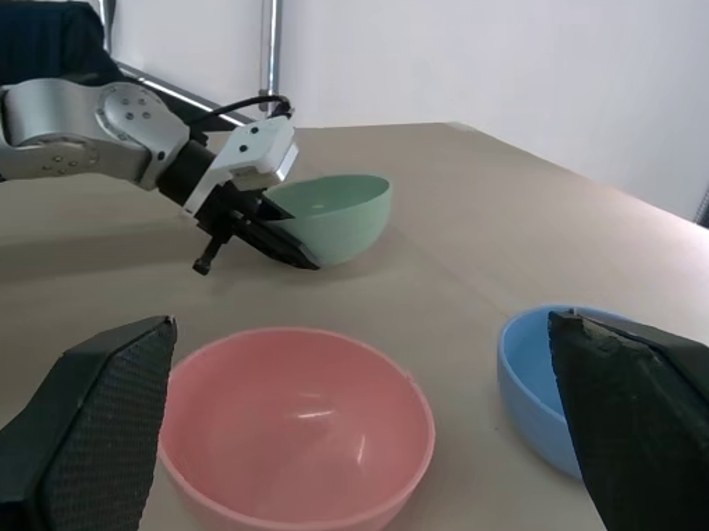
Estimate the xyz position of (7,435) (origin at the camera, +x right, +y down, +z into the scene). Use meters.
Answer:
(-0.040, 0.020, 0.060)

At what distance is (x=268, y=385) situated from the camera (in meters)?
0.32

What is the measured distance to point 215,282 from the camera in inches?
17.09

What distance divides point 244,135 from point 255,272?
0.12m

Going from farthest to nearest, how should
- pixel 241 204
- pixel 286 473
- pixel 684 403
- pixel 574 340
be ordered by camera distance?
pixel 241 204
pixel 286 473
pixel 574 340
pixel 684 403

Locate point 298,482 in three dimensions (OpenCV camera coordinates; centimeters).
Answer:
(-2.9, 11.3, 28.2)

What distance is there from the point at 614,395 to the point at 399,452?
0.22 metres

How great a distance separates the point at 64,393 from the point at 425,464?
200 millimetres

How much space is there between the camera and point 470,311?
452 millimetres

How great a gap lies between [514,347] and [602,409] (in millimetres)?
257

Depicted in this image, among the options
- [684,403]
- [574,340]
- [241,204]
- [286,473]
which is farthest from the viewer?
[241,204]

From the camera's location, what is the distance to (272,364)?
0.31 meters

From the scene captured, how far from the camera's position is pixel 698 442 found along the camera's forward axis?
65 millimetres

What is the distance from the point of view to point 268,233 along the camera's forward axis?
16.90 inches

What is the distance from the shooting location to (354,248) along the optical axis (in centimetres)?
47.2

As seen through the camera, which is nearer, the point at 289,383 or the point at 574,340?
the point at 574,340

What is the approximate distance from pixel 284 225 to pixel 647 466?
0.38 m

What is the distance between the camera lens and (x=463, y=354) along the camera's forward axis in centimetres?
39.6

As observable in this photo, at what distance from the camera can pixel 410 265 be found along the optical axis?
1.667 feet

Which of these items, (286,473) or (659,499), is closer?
(659,499)

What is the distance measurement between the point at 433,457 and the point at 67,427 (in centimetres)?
27.4

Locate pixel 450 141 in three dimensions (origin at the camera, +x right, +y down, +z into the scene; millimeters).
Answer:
(155, -200, 907)

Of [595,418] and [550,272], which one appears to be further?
[550,272]
